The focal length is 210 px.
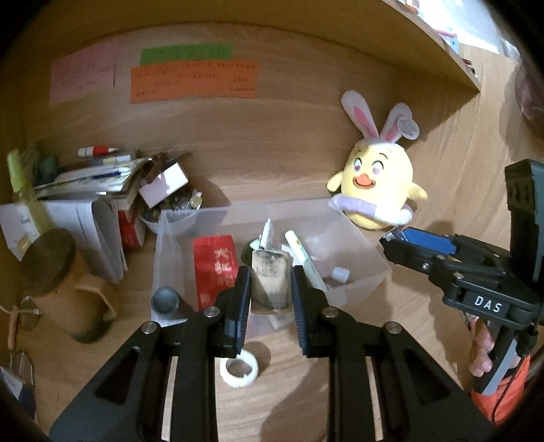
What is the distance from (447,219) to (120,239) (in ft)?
1.83

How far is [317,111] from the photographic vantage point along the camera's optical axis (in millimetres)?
353

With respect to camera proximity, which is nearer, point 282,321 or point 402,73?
point 282,321

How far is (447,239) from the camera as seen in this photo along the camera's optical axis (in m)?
0.14

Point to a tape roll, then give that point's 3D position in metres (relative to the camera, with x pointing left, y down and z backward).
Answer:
(239, 369), at (0.034, 0.158, -0.177)

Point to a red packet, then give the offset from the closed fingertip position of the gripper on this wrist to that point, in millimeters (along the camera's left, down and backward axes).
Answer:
(214, 269), offset (69, 25, -112)

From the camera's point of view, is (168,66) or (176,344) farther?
(168,66)

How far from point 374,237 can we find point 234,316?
1.249 ft

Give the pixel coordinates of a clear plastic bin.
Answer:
(357, 235)

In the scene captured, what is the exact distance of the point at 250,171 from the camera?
0.39 meters

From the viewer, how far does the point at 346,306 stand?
24.0cm

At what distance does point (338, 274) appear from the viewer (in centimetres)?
27.6

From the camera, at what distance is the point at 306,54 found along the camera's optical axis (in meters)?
0.28

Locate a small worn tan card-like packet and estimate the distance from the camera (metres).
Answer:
[271, 284], 0.116 metres

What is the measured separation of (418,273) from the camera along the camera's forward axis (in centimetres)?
31.2

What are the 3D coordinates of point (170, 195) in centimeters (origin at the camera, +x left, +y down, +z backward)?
(16.0, -3.9, -30.2)

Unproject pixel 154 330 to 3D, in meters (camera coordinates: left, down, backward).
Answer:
(0.046, 0.043, -0.063)

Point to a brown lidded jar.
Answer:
(65, 286)

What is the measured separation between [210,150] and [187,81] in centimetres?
12.8

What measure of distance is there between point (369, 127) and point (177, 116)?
35.5 centimetres

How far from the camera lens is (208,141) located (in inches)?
12.87

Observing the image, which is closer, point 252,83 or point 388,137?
point 252,83
